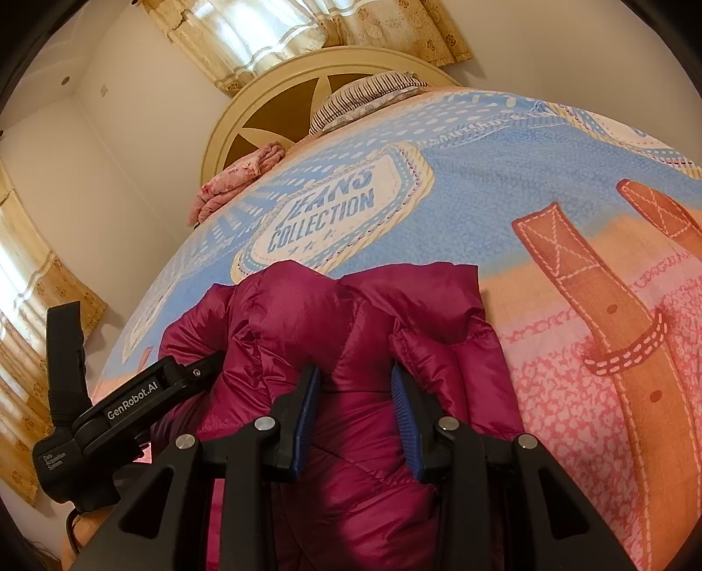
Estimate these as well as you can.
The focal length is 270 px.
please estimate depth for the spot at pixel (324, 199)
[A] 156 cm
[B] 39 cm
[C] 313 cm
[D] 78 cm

B

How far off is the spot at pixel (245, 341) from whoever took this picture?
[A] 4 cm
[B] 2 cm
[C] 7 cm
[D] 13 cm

D

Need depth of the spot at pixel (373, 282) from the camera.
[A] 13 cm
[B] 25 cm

A

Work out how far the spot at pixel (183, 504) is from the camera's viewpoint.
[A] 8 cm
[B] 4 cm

B

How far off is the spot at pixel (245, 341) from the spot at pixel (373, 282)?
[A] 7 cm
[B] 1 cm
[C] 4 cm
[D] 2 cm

A

